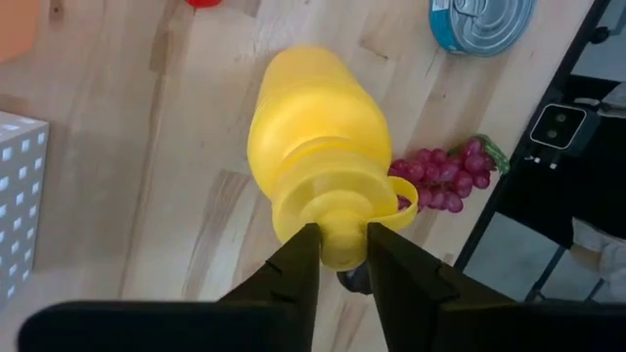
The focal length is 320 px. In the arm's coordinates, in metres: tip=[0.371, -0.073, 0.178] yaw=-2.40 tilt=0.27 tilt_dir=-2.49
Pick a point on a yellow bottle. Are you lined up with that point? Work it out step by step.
Yellow bottle: at (318, 140)
Going straight down, the gripper lands at: (345, 234)
Error right in the picture ≈ -0.001 m
Error up in the picture ≈ 0.027 m
Picture right, in the arm's axes = (cos(yaw), sin(yaw)) = (cos(-2.40), sin(-2.40)) = (-0.737, -0.675)
Picture up, in the arm's axes = (-sin(yaw), cos(yaw)) = (0.675, -0.737)
Move = error right × picture right + error up × picture up = -0.001 × (-0.737, -0.675) + 0.027 × (0.675, -0.737) = (0.019, -0.019) m
New position = tip + move = (0.371, -0.073) + (0.019, -0.019) = (0.390, -0.092) m
Length of the move = √(0.019² + (-0.019)²) = 0.027 m
Lined up (within 0.02 m)? 0.027 ≥ 0.02, so no
